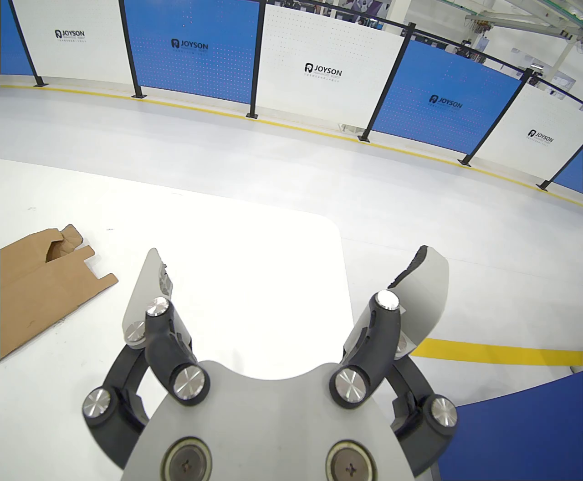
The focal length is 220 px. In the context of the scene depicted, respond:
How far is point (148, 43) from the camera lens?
6.955 feet

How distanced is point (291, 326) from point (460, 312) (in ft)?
4.339

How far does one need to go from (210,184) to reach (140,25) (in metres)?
1.966

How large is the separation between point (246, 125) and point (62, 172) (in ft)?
7.158

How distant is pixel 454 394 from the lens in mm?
863

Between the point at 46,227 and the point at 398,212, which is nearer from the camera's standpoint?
the point at 46,227

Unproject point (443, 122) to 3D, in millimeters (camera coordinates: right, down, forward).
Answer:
(1883, -1303, 2365)

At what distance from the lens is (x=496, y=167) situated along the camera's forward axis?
2.626 metres

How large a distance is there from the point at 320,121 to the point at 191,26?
158.0 cm

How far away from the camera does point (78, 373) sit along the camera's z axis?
243mm

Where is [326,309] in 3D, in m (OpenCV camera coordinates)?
(0.073, 0.112, 0.339)

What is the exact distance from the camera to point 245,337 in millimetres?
297

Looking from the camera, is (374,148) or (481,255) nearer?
(481,255)

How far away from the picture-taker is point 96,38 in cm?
210.4

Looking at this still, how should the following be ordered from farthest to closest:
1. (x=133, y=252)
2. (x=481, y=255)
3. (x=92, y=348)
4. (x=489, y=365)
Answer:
(x=481, y=255)
(x=489, y=365)
(x=133, y=252)
(x=92, y=348)

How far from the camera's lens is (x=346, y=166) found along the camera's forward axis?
6.845 feet

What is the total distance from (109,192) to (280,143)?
1.981 metres

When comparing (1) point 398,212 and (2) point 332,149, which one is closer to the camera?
(1) point 398,212

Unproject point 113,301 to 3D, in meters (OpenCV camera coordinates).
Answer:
(-0.229, 0.089, 0.306)

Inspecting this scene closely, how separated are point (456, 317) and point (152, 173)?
83.51 inches

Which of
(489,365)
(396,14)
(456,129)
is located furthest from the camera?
(456,129)

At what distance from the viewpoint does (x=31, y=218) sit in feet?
1.241

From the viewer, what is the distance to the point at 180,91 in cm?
244.4
